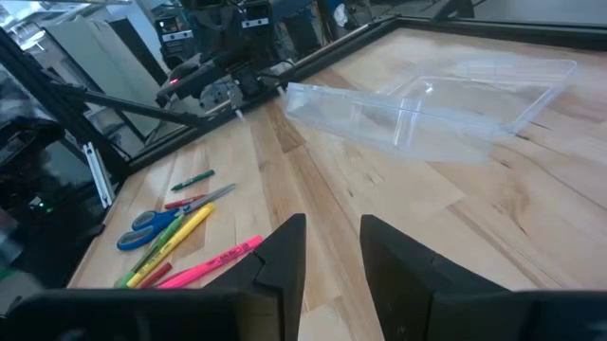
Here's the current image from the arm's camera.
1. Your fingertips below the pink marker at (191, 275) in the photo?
No.
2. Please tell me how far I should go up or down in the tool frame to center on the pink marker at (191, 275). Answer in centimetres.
In the end effector's frame, the vertical correction needed to align with the pink marker at (191, 275) is 15.9 cm down.
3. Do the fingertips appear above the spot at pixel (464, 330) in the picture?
Yes.
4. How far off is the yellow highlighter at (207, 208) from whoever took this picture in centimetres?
42.1 cm or so.
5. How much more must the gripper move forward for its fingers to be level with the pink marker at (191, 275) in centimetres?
Approximately 17.1 cm.
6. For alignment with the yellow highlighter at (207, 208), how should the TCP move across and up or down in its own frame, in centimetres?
Move 14.5 cm to the left and 13.7 cm down.
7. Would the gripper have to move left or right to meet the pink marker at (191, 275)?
From what I can see, left.
